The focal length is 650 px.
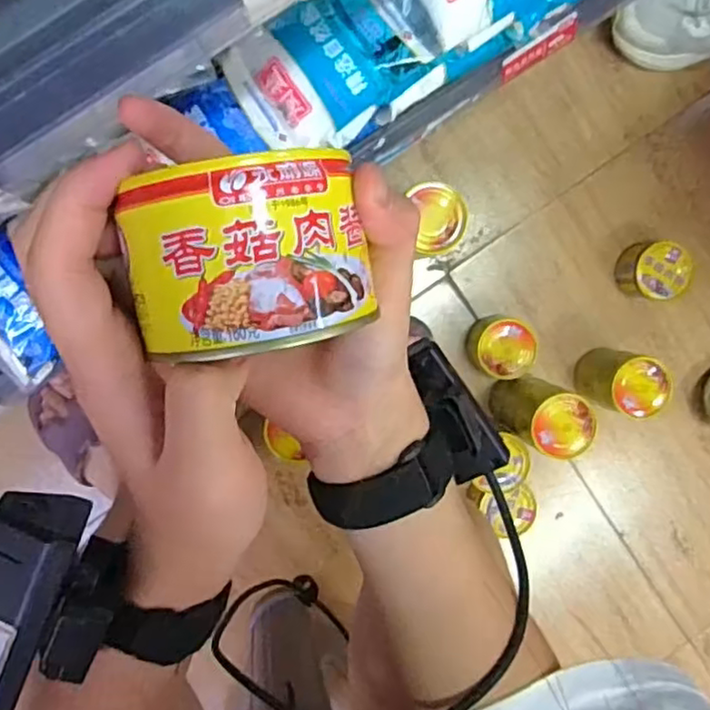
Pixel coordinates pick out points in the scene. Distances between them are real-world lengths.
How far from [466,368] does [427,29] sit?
0.403 metres

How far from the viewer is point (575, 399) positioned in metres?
0.671

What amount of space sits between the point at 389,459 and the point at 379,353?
0.054 meters

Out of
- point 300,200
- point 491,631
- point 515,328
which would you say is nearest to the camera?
point 300,200

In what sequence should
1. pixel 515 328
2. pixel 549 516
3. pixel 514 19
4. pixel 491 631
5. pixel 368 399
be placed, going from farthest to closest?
1. pixel 549 516
2. pixel 515 328
3. pixel 514 19
4. pixel 491 631
5. pixel 368 399

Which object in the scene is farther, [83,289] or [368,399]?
[368,399]

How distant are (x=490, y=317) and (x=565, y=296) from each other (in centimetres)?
10.8

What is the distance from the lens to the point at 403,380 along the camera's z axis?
252 mm

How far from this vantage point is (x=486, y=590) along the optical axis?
0.967 feet

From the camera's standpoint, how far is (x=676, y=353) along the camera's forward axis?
83.3 centimetres

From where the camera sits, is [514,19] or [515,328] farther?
[515,328]

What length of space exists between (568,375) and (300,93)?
486 mm

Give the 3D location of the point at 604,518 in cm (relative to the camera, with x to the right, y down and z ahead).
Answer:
(32.7, 21.5, 85.0)

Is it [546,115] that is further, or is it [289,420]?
[546,115]

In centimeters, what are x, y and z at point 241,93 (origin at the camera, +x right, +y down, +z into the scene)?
(-9.3, -21.4, 53.2)

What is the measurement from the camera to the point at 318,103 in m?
0.540

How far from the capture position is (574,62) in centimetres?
78.3

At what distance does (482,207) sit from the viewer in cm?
79.3

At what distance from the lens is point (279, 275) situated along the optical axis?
16.9 cm

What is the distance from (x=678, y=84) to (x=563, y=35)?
24.3 cm

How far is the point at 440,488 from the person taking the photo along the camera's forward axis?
273mm

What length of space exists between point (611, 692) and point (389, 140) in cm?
50.5

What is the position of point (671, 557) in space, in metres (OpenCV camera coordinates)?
(0.423, 0.270, 0.866)
